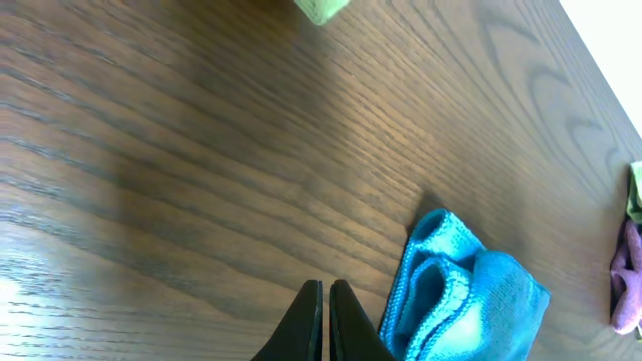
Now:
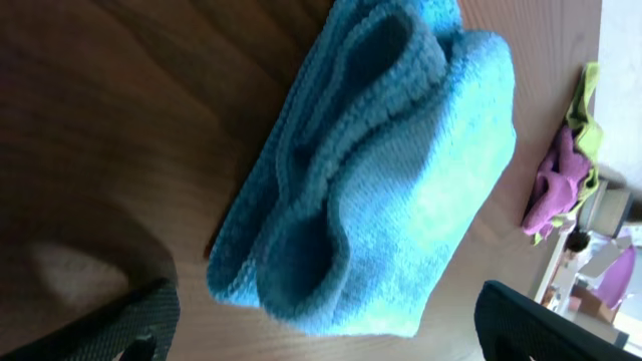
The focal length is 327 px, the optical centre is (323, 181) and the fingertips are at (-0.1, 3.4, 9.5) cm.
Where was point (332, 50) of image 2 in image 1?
[408, 277]
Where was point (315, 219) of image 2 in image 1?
out of view
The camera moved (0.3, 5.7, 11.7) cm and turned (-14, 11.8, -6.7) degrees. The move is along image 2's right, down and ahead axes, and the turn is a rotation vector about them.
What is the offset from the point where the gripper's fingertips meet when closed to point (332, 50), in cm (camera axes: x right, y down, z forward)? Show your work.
Match in image 1: (408, 277)
Lens distortion: small
Without the rotation = (408, 277) rotated by (14, -11.8, 6.7) degrees = (330, 198)
Parallax in y = 198 − 50 = 148 px
Pixels from centre = 198 − 181 = 17 px
Depth = (focal length × move down − pixels from centre × move ahead) / parallax = (327 × 5.7 − 17 × 11.7) / 148 = (1863.9 − 198.9) / 148 = 1665 / 148 = 11.2 cm
Right of the camera = (x − centre x) × depth / focal length = (332 − 323) × 11.2 / 327 = 0.3 cm
Down from the camera = (y − centre y) × depth / focal length = (50 − 181) × 11.2 / 327 = -4.5 cm
Offset = (right, down, depth) − fingertips = (0.3, -4.5, 11.2) − (-0.1, 3.4, 9.5) = (0.4, -7.9, 1.7) cm
Is that point where the fingertips would close? no
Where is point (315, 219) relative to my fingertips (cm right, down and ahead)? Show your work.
Match in image 1: out of view, so can't triangulate
Depth by eye ≈ 9.7 cm
Right of the camera = (x − centre x) × depth / focal length = (315 − 323) × 9.7 / 327 = -0.2 cm
Down from the camera = (y − centre y) × depth / focal length = (219 − 181) × 9.7 / 327 = 1.1 cm
Offset = (right, down, depth) − fingertips = (-0.2, 1.1, 9.7) − (-0.1, 3.4, 9.5) = (-0.1, -2.3, 0.2) cm
Is that point where the fingertips would close? no
